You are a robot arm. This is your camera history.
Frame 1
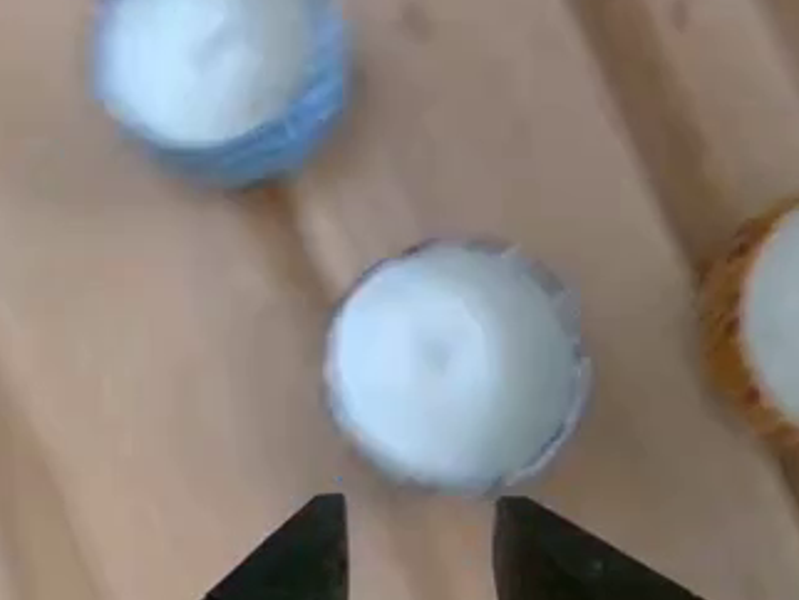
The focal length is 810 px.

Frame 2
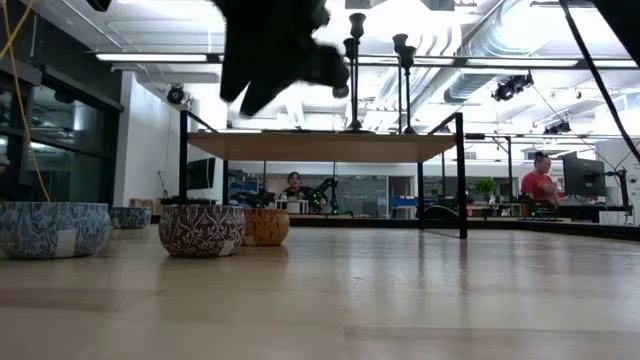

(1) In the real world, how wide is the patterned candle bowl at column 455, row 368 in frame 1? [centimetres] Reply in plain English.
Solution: For the patterned candle bowl at column 455, row 368 in frame 1, the width is 6.1 centimetres.
